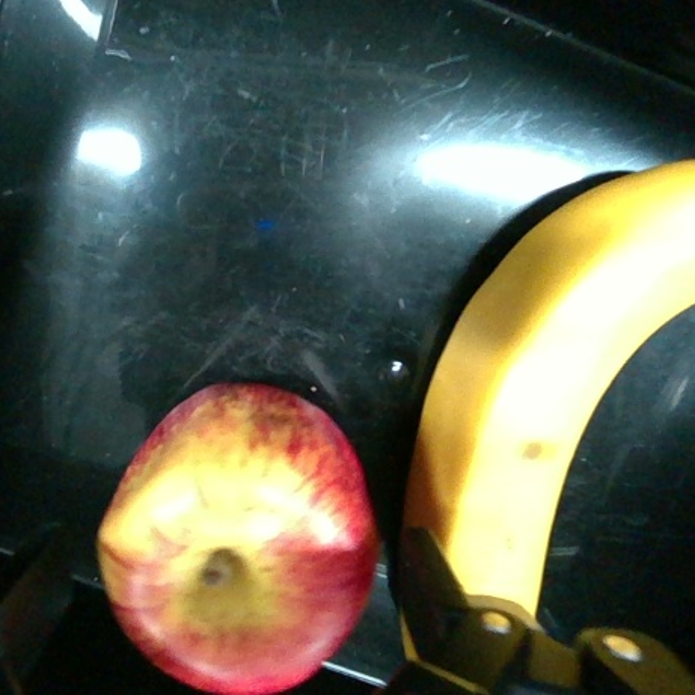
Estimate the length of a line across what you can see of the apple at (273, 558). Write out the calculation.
Physical size ≈ 6.8 cm
Endpoints: (125, 470), (362, 612)
Size in pixels = √((362 - 125)² + (612 - 470)²) = 276 px
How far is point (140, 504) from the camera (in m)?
0.133
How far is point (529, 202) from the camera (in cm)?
17.4
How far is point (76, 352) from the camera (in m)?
0.188
